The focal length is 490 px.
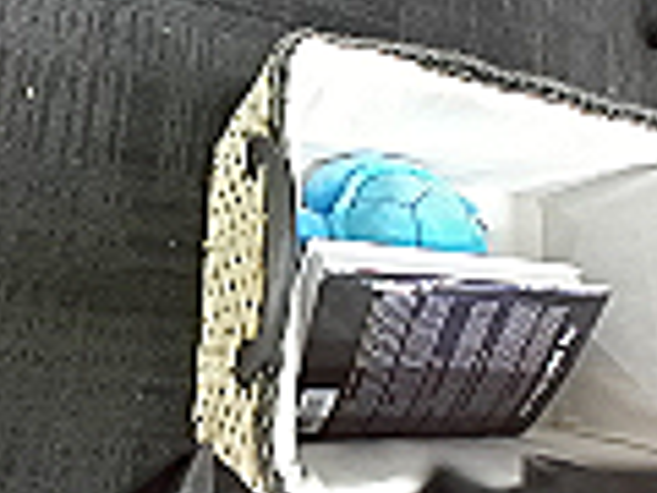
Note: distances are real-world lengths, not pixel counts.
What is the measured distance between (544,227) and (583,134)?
0.515 feet

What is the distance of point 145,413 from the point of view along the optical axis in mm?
385

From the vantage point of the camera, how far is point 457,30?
611mm

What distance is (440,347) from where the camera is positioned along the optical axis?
380 mm

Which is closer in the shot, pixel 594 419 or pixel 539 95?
pixel 539 95

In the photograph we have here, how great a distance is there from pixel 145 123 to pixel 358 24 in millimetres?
266

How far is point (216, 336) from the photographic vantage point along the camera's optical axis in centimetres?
36.7

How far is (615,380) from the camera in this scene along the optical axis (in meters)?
0.473

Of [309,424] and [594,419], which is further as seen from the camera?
[594,419]

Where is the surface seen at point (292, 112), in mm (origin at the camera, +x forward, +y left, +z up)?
(302, 22, 82)

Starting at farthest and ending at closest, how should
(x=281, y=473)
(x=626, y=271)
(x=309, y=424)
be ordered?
(x=626, y=271)
(x=309, y=424)
(x=281, y=473)

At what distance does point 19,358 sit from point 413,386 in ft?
1.007

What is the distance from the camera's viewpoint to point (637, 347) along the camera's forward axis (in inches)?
18.16

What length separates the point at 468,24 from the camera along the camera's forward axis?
0.620m

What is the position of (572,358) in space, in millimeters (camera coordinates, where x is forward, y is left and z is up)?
(438, -204, -96)

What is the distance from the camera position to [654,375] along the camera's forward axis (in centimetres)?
44.6

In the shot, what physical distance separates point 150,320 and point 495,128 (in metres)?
0.326

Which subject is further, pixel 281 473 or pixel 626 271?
pixel 626 271

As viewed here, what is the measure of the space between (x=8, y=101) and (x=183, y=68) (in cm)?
15.5

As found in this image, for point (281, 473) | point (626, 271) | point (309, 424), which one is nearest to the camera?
point (281, 473)

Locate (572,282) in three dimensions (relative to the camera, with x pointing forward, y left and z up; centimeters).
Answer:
(41.2, -19.1, -2.9)

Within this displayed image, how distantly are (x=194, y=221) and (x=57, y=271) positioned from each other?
0.122 meters

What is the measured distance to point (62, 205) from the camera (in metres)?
0.388
